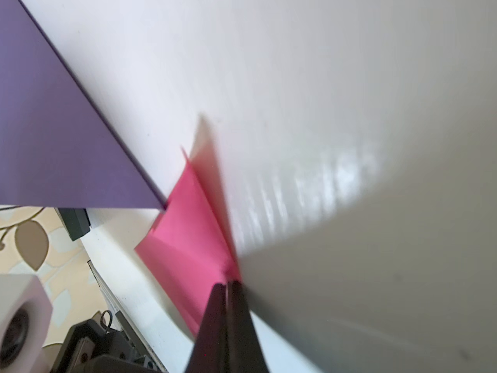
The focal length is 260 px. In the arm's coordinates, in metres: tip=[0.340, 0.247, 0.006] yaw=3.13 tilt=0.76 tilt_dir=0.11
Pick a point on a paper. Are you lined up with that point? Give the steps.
Paper: at (57, 160)
Going straight down, the gripper lands at: (230, 294)
Error right in the image ≈ -0.106 m
Error up in the image ≈ 0.017 m
Image right, in the arm's axes = (cos(yaw), sin(yaw)) = (cos(3.13), sin(3.13)) = (-1.000, 0.012)
Image up, in the arm's axes = (-sin(yaw), cos(yaw)) = (-0.012, -1.000)
Move = error right × image right + error up × image up = -0.106 × (-1.000, 0.012) + 0.017 × (-0.012, -1.000) = (0.106, -0.018) m
New position = tip + move = (0.340, 0.247) + (0.106, -0.018) = (0.446, 0.229) m
Distance to move = √(0.106² + (-0.018)²) = 0.108 m
Lined up (within 0.02 m)? 0.108 ≥ 0.02, so no
